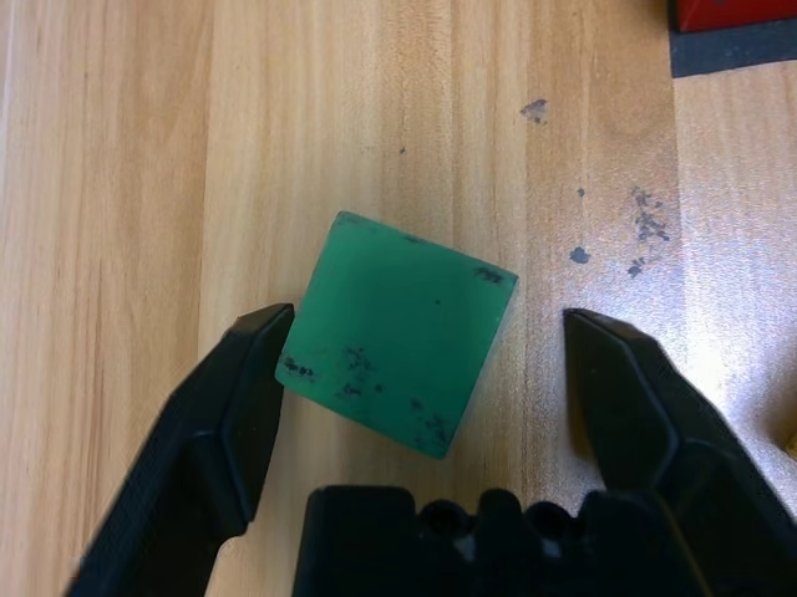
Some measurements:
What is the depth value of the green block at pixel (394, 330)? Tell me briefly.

The camera is 9.7 cm from the green block at pixel (394, 330).

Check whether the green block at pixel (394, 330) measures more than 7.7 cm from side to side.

No

